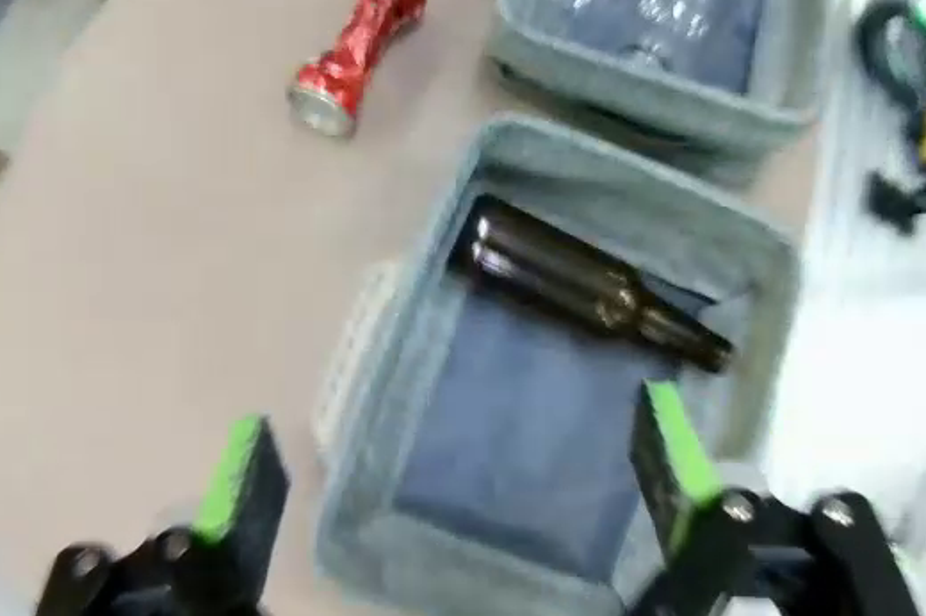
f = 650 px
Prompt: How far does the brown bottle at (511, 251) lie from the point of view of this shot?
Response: 37.5 centimetres.

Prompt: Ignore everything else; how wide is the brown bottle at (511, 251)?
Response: 4.5 centimetres.

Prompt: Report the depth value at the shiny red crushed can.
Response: 40.2 centimetres.

